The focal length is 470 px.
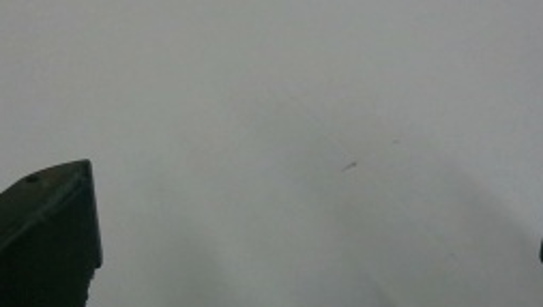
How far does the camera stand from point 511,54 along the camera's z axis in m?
0.18

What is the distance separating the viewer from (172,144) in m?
0.17

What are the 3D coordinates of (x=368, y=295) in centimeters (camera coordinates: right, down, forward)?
(2.8, 4.0, 13.3)

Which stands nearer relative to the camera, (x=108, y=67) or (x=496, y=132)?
(x=496, y=132)

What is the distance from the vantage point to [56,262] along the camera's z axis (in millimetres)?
73

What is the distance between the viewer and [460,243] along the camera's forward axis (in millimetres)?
139

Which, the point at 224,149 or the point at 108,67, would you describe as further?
the point at 108,67

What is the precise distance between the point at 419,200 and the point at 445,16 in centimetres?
8.9

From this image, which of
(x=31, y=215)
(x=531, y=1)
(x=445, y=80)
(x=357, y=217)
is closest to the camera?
(x=31, y=215)

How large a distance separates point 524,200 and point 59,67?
0.18 meters

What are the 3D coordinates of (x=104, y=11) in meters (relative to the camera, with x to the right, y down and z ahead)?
(-0.074, -0.063, 0.207)

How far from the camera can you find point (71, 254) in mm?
77

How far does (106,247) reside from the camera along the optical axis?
146mm

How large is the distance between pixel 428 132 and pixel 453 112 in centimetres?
1.3

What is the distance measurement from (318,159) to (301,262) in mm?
37

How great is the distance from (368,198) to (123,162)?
8.4cm

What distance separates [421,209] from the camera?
0.15m

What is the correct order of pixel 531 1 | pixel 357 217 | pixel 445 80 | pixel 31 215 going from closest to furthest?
pixel 31 215
pixel 357 217
pixel 445 80
pixel 531 1

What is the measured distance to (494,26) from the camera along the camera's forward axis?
0.19 metres

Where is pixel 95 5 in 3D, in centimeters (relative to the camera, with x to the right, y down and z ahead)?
(-7.9, -6.7, 21.0)

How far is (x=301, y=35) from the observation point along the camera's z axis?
192 mm

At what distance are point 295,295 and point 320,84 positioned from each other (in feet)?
0.26

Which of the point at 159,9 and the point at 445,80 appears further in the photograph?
the point at 159,9
